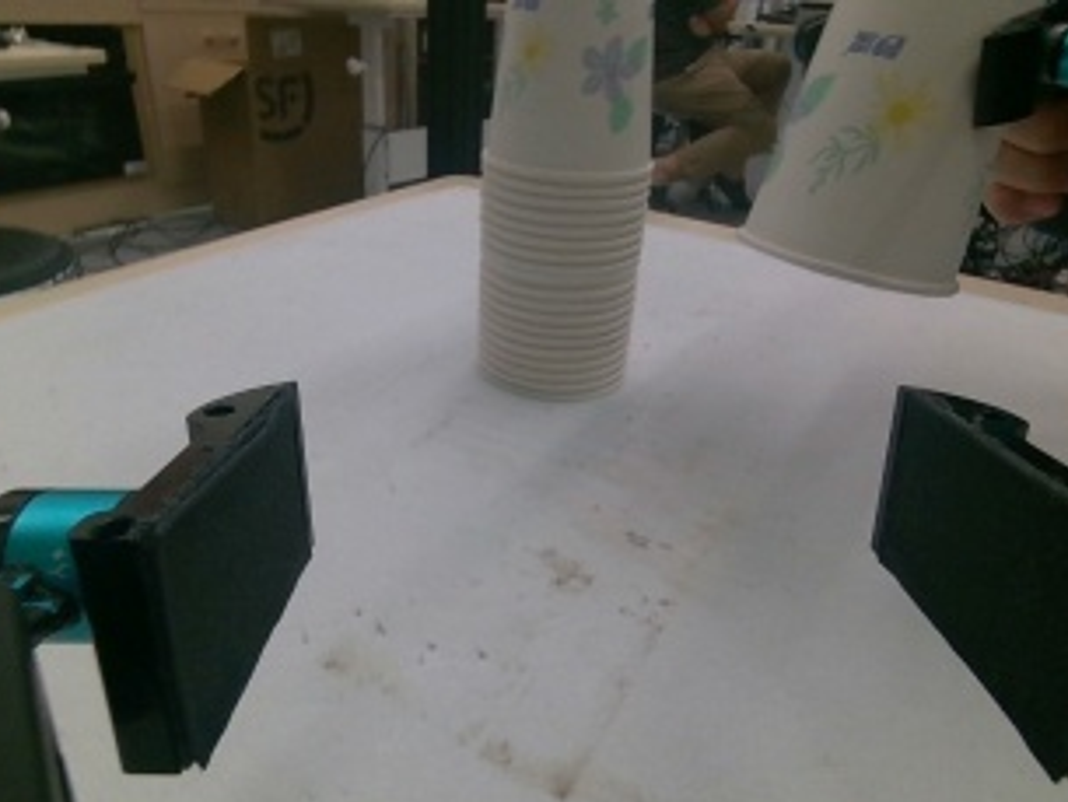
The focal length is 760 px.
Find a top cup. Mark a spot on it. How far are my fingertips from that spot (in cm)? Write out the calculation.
Where the fingertips would meet: at (594, 462), depth ≈ 11.2 cm
Top cup: at (569, 117), depth ≈ 28.6 cm
Forward = object depth - fingertip depth = 28.6 - 11.2 = 17.4 cm
Right of the fingertips ≈ 0.7 cm
Down from the fingertips ≈ -12.0 cm
Distance = √(forward² + right² + down²) = √(17.4² + 0.7² + (-12.0)²) = 21.1 cm
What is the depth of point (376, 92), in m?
2.445
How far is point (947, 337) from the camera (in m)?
0.457
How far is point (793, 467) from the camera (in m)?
0.307
